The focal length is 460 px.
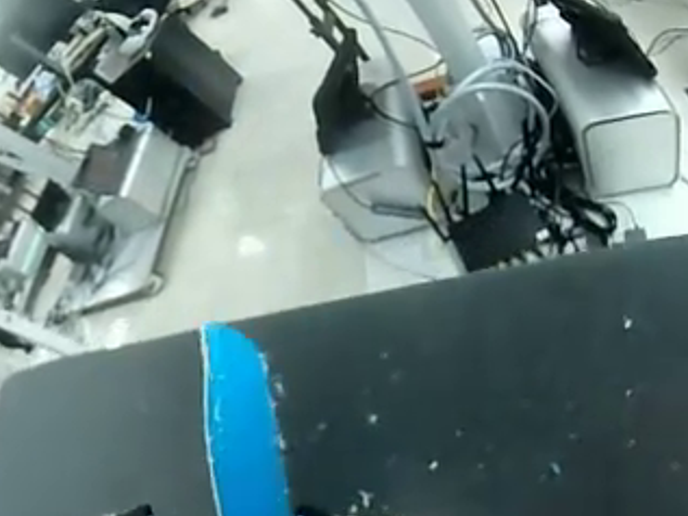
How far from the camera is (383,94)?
1033 mm

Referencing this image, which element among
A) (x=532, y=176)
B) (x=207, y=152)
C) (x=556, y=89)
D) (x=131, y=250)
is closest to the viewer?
(x=556, y=89)

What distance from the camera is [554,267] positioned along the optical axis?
7.84 inches

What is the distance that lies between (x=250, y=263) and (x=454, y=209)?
741mm

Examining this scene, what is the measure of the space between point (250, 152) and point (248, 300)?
72.1 cm

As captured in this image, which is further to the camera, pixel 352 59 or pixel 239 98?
pixel 239 98

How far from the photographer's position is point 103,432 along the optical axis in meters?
0.31

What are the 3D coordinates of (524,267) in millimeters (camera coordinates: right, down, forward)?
(86, 1, 208)

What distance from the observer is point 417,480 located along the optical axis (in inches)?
7.07

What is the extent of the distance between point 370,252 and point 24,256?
2464 millimetres

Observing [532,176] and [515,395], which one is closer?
[515,395]

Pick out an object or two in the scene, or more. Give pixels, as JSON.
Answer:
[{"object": "blue insole", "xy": [252, 512]}]

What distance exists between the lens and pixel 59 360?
413mm

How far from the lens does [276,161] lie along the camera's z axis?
1704 millimetres

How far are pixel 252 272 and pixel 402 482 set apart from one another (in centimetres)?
132.0

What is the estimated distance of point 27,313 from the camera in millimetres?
2429

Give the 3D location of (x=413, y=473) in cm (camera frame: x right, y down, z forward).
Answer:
(3.4, 9.0, 18.2)

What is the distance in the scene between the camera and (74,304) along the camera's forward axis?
1948 mm
